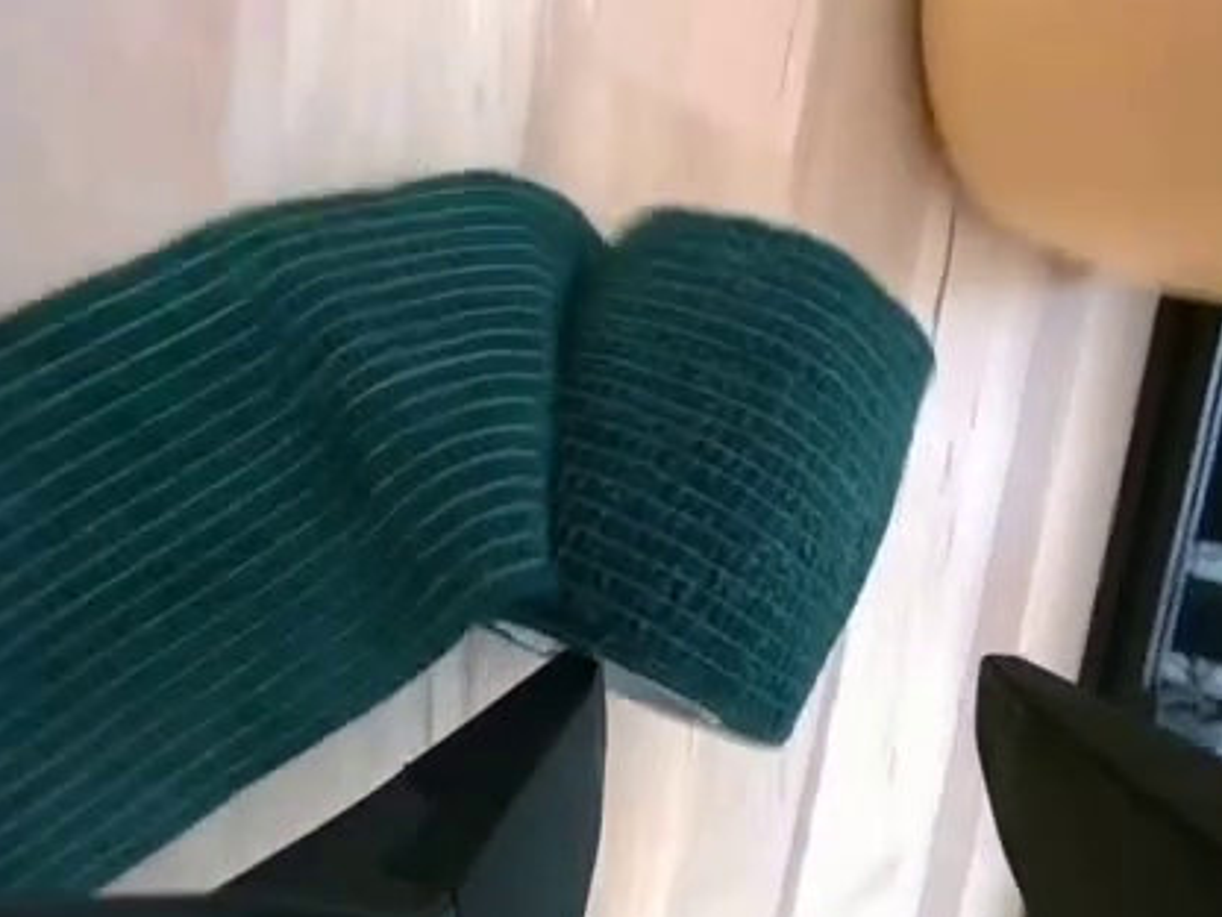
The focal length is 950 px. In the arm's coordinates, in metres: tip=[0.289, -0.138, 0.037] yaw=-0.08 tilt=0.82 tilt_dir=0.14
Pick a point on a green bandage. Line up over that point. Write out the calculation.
Green bandage: at (729, 462)
Going straight down, the gripper lands at: (744, 674)
Gap right in the image: about 0.001 m
Gap up in the image: about 0.025 m
Image right, in the arm's axes = (cos(yaw), sin(yaw)) = (cos(-0.08), sin(-0.08)) = (0.997, -0.080)
Image up, in the arm's axes = (-sin(yaw), cos(yaw)) = (0.080, 0.997)
Move = gap right * image right + gap up * image up = 0.001 * (0.997, -0.080) + 0.025 * (0.080, 0.997) = (0.003, 0.025) m
New position = tip + move = (0.289, -0.138) + (0.003, 0.025) = (0.292, -0.113) m
Distance to move = sqrt(0.003^2 + 0.025^2) = 0.025 m
Lined up before the move (within 0.02 m)? 0.025 >= 0.02, so no
